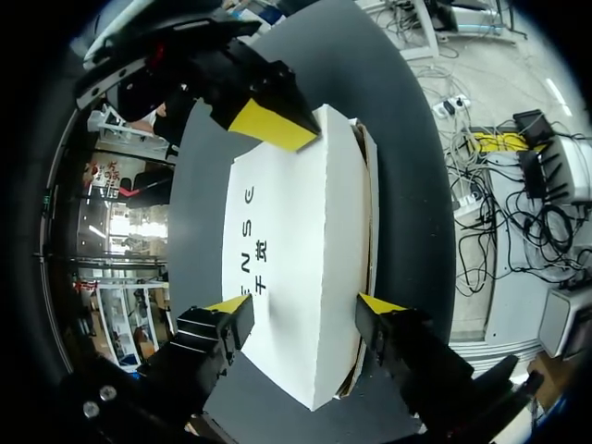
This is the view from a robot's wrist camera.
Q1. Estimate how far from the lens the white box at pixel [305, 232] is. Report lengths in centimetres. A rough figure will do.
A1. approximately 10 centimetres

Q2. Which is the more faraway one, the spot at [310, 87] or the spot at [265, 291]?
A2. the spot at [310, 87]

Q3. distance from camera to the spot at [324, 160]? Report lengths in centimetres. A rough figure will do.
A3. approximately 10 centimetres

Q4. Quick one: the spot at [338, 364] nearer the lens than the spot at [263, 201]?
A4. yes

